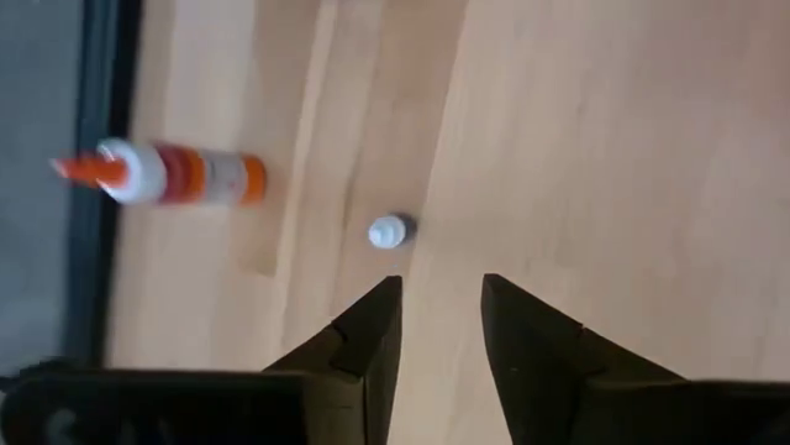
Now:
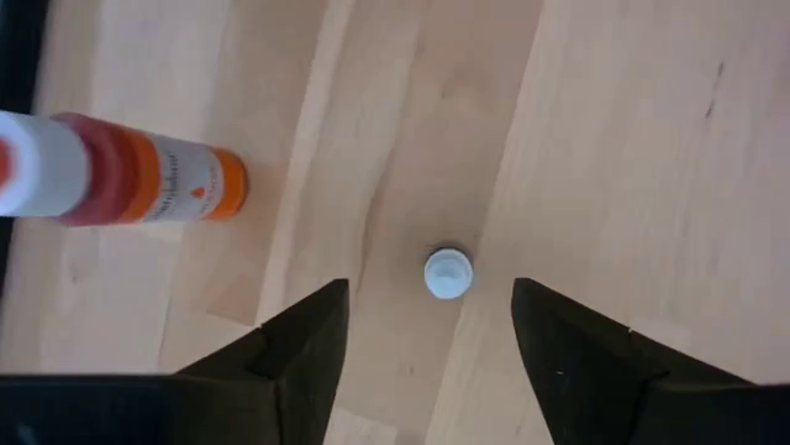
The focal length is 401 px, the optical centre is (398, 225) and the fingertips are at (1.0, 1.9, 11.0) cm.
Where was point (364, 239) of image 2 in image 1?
[344, 212]
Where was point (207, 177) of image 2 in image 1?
[236, 175]
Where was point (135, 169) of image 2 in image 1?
[190, 174]
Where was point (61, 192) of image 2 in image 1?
[152, 187]
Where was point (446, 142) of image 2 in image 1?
[396, 143]
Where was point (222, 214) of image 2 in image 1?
[251, 198]
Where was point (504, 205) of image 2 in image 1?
[437, 187]
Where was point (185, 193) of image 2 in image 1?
[222, 185]
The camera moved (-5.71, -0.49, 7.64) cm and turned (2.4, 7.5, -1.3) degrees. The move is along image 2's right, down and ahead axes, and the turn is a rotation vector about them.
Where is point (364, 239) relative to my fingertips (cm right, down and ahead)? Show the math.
Same point in image 1: (344, 212)
Lens distortion: small
Without the rotation = (344, 212) rotated by (-2.4, -7.5, 1.3) degrees = (289, 227)
Parallax in x = 289 − 364 = -75 px
Pixels from centre = 289 − 398 = -109 px
Depth = (focal length × move right − pixels from centre × move ahead) / parallax = (401 × (-5.71) − (-109) × 7.64) / (-75) = (-2289.71 − (-832.76)) / (-75) = -1456.95 / (-75) = 19.4 cm
Right of the camera = (x − centre x) × depth / focal length = (364 − 398) × 19.4 / 401 = -1.6 cm
Down from the camera = (y − centre y) × depth / focal length = (239 − 225) × 19.4 / 401 = 0.7 cm
From the fingertips = (right, down, depth) − fingertips = (-1.6, 0.7, 19.4) − (1.0, 1.9, 11.0) = (-2.6, -1.2, 8.4) cm
Is that point where the fingertips would close? no
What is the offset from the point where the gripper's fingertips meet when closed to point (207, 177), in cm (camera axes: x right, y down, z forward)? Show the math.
Same point in image 1: (236, 175)
Lens distortion: small
Without the rotation = (236, 175) rotated by (-2.4, -7.5, 1.3) degrees = (173, 185)
Parallax in x = 173 − 207 = -34 px
Pixels from centre = 173 − 398 = -225 px
Depth = (focal length × move right − pixels from centre × move ahead) / parallax = (401 × (-5.71) − (-225) × 7.64) / (-34) = (-2289.71 − (-1719)) / (-34) = -570.71 / (-34) = 16.8 cm
Right of the camera = (x − centre x) × depth / focal length = (207 − 398) × 16.8 / 401 = -8.0 cm
Down from the camera = (y − centre y) × depth / focal length = (177 − 225) × 16.8 / 401 = -2.0 cm
From the fingertips = (right, down, depth) − fingertips = (-8.0, -2.0, 16.8) − (1.0, 1.9, 11.0) = (-9.0, -3.9, 5.8) cm
Is that point where the fingertips would close? no
